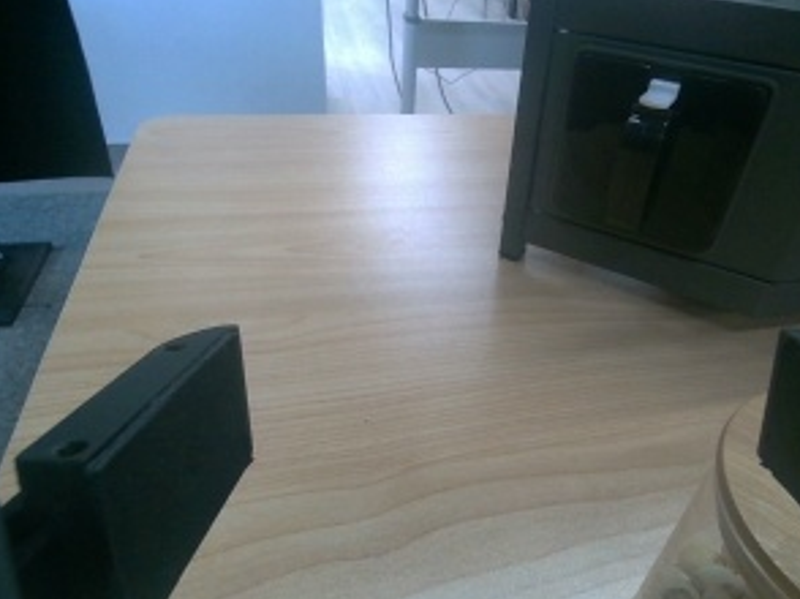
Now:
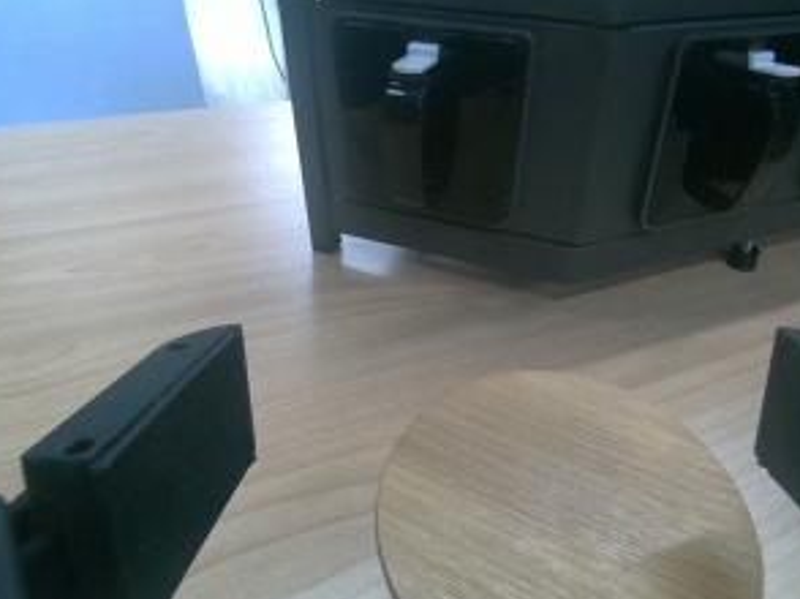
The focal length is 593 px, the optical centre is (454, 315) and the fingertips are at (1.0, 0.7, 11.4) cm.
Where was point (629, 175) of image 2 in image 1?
out of view
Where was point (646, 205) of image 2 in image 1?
out of view
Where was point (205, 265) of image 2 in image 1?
[403, 259]
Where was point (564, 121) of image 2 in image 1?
[790, 164]
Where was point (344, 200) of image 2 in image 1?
[543, 214]
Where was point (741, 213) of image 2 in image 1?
out of view
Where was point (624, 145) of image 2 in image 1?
out of view
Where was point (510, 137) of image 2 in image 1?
[731, 174]
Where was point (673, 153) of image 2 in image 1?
out of view
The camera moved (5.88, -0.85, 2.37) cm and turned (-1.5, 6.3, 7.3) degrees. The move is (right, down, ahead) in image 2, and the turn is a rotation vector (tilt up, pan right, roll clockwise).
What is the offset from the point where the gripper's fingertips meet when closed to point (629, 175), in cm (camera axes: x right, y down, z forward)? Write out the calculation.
Same point in image 1: out of view, so can't triangulate
Depth ≈ 24.9 cm
Right of the camera = (x − centre x) × depth / focal length = (629 − 454) × 24.9 / 593 = 7.3 cm
Down from the camera = (y − centre y) × depth / focal length = (175 − 315) × 24.9 / 593 = -5.9 cm
From the fingertips = (right, down, depth) − fingertips = (7.3, -5.9, 24.9) − (1.0, 0.7, 11.4) = (6.3, -6.6, 13.5) cm
Would the fingertips close on that exact spot? no
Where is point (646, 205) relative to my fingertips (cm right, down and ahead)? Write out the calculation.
Same point in image 1: out of view, so can't triangulate
Depth ≈ 25.6 cm
Right of the camera = (x − centre x) × depth / focal length = (646 − 454) × 25.6 / 593 = 8.3 cm
Down from the camera = (y − centre y) × depth / focal length = (205 − 315) × 25.6 / 593 = -4.7 cm
From the fingertips = (right, down, depth) − fingertips = (8.3, -4.7, 25.6) − (1.0, 0.7, 11.4) = (7.3, -5.4, 14.2) cm
Would the fingertips close on that exact spot? no
